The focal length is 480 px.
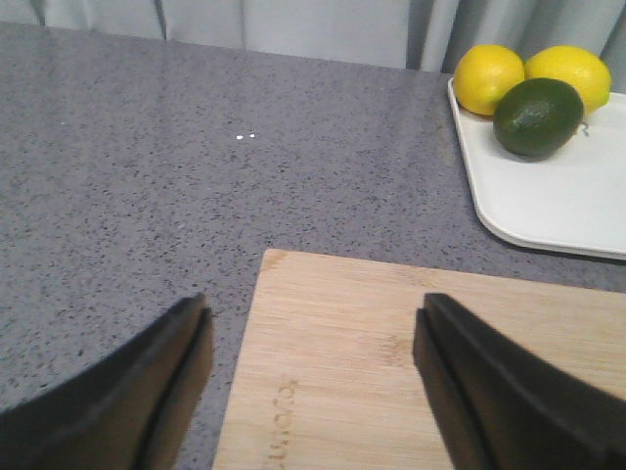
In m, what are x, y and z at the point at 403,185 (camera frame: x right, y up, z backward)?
(0.073, 0.023, -0.393)

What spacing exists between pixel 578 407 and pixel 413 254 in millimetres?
267

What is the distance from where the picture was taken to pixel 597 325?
28.3 centimetres

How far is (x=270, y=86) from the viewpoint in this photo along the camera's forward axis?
1.643 feet

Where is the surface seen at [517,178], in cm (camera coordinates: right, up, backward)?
(17.3, 2.9, -41.0)

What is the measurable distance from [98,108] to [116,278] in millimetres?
210

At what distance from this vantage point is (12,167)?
14.29 inches

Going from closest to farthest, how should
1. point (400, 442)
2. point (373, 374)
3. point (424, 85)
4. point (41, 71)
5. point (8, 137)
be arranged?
point (400, 442)
point (373, 374)
point (8, 137)
point (41, 71)
point (424, 85)

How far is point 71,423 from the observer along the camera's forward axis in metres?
0.066

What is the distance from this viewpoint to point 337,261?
0.299m

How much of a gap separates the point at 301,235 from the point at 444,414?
0.240m

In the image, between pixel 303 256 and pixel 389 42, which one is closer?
pixel 303 256

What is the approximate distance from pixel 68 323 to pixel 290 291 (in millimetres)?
123

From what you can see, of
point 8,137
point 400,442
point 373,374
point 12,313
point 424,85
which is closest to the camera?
point 400,442

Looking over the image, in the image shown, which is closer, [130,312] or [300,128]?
[130,312]

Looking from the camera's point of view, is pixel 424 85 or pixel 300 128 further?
pixel 424 85

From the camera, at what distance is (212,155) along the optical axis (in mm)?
401

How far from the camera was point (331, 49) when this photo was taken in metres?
0.558

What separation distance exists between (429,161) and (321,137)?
0.326 ft

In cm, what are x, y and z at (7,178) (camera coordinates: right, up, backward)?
(-22.4, 2.5, -35.3)

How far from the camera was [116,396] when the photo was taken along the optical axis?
73 mm

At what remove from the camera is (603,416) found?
0.218ft

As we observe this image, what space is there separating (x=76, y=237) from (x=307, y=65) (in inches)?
13.09
